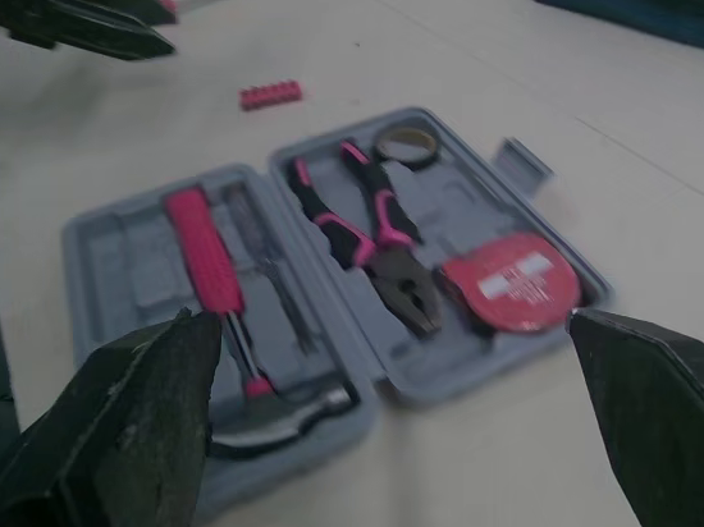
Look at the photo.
The scene depth at the spot at pixel <447, 476> is 21.5cm.
The scene depth at the spot at pixel <110, 17> is 33.0cm.
The scene depth at the spot at pixel <232, 316> is 24.5cm.
The scene depth at the spot at pixel <259, 284> is 26.5cm.
The scene depth at the spot at pixel <216, 257> is 27.1cm.
The scene depth at the spot at pixel <250, 233> is 29.4cm.
The spot at pixel <173, 461> sits 7.2cm from the camera.
Straight-line distance, the spot at pixel <232, 316> to the spot at pixel <216, 257>: 4.2cm.
